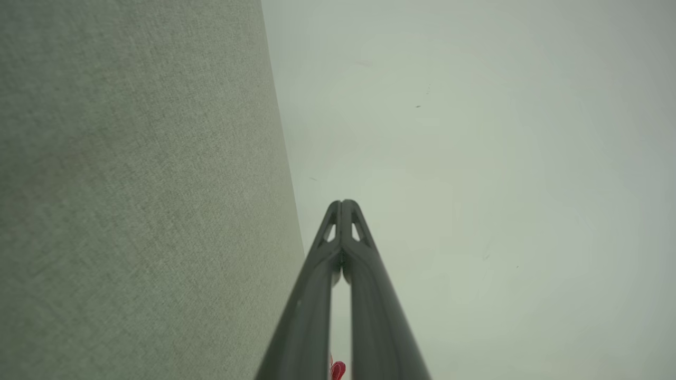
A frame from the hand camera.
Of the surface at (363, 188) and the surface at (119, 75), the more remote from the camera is the surface at (363, 188).
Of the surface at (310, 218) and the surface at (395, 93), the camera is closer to the surface at (395, 93).
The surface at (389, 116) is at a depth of 0.535 m.
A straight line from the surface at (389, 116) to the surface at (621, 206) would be 0.549 m long.
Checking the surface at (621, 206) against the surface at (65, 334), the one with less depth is the surface at (65, 334).
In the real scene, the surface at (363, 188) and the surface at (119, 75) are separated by 0.513 m, point to point.
